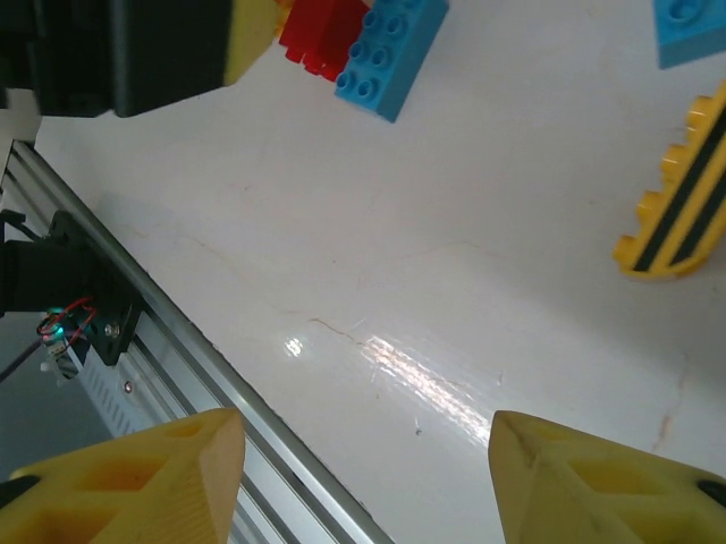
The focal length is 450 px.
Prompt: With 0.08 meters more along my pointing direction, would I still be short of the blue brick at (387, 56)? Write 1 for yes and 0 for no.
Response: 1

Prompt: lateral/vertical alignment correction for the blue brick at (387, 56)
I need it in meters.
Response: In the wrist camera view, aligning the jaws with the blue brick at (387, 56) takes a move of 0.010 meters right and 0.069 meters up.

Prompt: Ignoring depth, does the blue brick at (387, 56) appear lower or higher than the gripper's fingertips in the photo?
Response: The blue brick at (387, 56) is higher in the photo.

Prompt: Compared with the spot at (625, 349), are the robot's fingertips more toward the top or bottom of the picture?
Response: The robot's fingertips are closer to the bottom edge than the spot at (625, 349).

